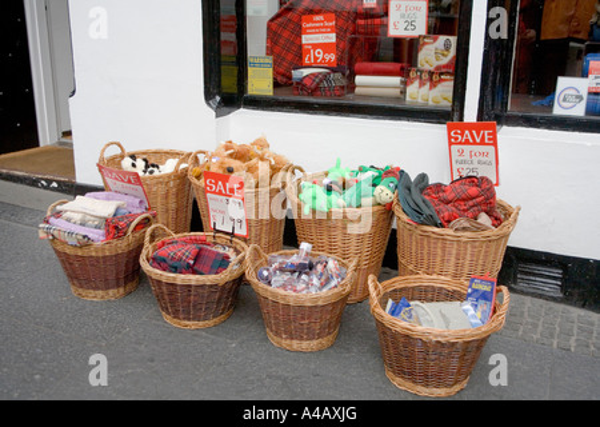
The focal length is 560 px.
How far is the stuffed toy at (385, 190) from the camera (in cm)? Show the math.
Endpoints: (391, 166), (381, 205)
Physical size ~ 22.0 cm
Size in pixels = sqrt((391 - 381)**2 + (205 - 166)**2) = 40 px
Distance from the camera = focal length * physical size / size in pixels = 560 * 22.0 / 40 = 308.0 cm
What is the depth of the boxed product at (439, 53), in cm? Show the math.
Endpoints: (417, 53), (456, 53)
Physical size ~ 24.7 cm
Size in pixels = 456 - 417 = 39 px
Distance from the camera = focal length * physical size / size in pixels = 560 * 24.7 / 39 = 354.7 cm
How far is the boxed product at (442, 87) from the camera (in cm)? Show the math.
Endpoints: (441, 71), (441, 105)
Physical size ~ 21.5 cm
Size in pixels = 105 - 71 = 34 px
Distance from the camera = focal length * physical size / size in pixels = 560 * 21.5 / 34 = 354.1 cm
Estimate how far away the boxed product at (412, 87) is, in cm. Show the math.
Endpoints: (414, 67), (411, 102)
Physical size ~ 22.7 cm
Size in pixels = sqrt((414 - 411)**2 + (102 - 67)**2) = 35 px
Distance from the camera = focal length * physical size / size in pixels = 560 * 22.7 / 35 = 363.2 cm
